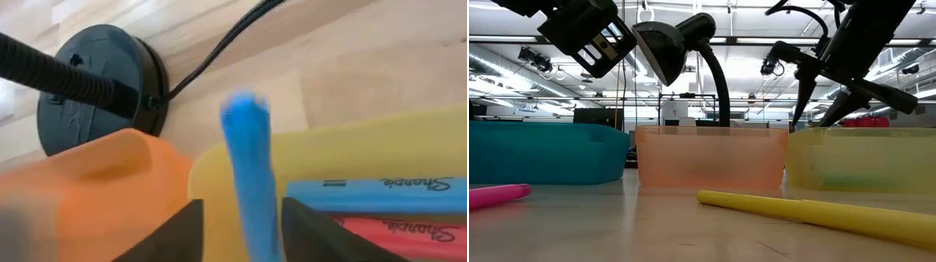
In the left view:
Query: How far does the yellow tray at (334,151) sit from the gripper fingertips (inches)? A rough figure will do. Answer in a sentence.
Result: Right now, the yellow tray at (334,151) is 3 inches from the gripper tips.
